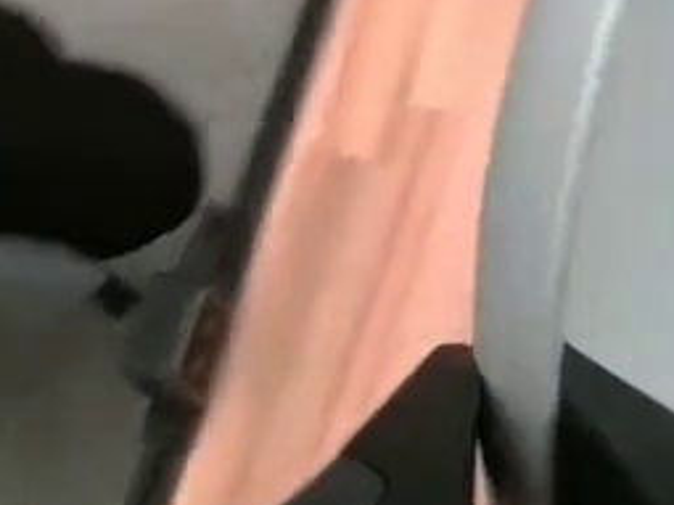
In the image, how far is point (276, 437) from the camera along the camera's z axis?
38.5 centimetres

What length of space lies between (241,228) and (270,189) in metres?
0.025

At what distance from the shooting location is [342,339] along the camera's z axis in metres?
0.399

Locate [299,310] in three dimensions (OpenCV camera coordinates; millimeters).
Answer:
(-16, 27, 409)

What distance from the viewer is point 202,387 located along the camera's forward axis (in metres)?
0.392

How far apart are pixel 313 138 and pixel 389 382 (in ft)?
0.445

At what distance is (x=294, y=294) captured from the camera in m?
0.412

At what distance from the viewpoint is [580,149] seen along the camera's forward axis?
0.250 feet

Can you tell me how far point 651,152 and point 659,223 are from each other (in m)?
0.012

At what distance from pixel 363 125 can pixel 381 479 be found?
0.386m

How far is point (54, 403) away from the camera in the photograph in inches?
45.27

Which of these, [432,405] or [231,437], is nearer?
[432,405]

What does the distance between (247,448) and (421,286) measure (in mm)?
108

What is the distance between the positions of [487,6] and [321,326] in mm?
203

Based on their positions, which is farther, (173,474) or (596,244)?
(173,474)

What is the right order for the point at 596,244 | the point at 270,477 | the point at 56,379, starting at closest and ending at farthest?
the point at 596,244 < the point at 270,477 < the point at 56,379

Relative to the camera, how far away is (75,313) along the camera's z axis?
1.192m

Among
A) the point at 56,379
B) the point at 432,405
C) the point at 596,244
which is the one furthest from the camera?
the point at 56,379

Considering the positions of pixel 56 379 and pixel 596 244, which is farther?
pixel 56 379

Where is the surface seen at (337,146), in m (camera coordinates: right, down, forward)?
(0.001, -0.055, 0.441)

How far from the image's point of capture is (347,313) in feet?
1.327

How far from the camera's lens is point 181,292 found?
1.178ft

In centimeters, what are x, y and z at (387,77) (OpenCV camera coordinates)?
(2.8, -9.4, 45.4)
